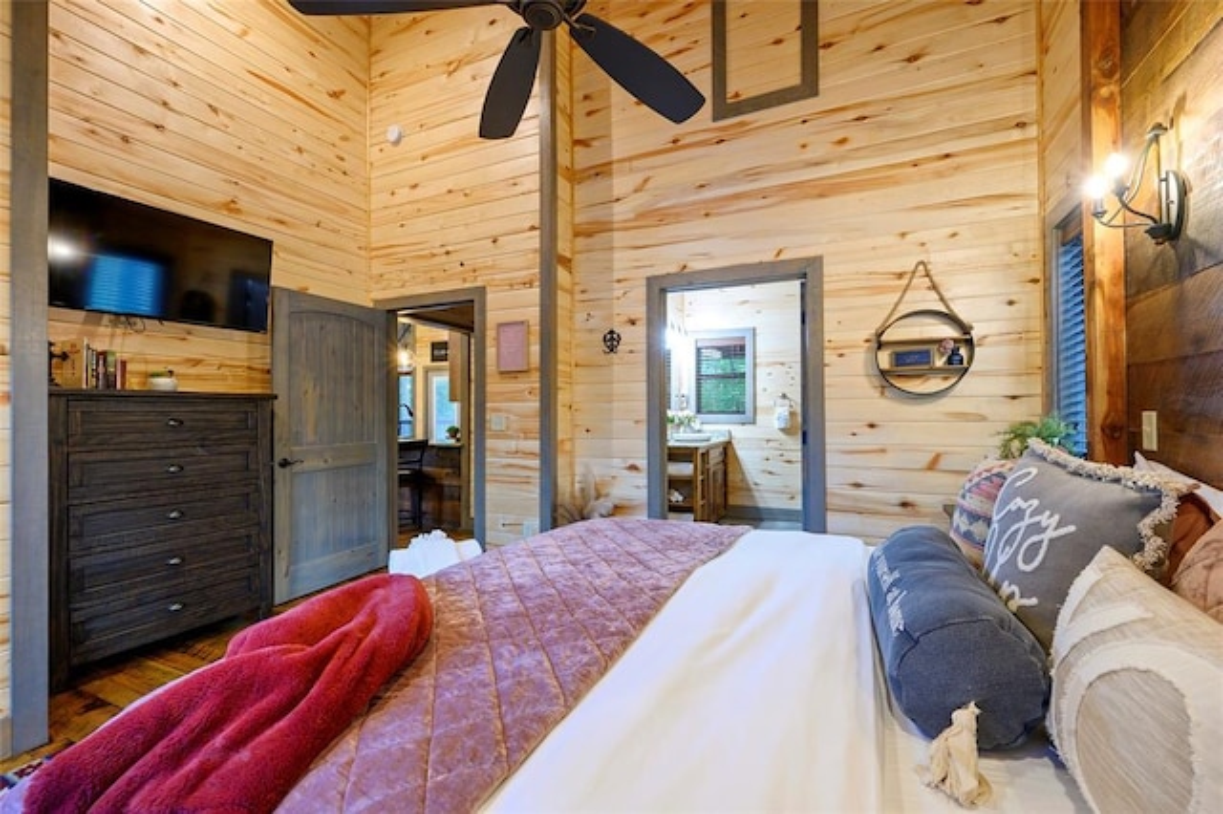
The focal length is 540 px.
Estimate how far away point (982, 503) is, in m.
1.552
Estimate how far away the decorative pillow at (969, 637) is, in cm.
86.0
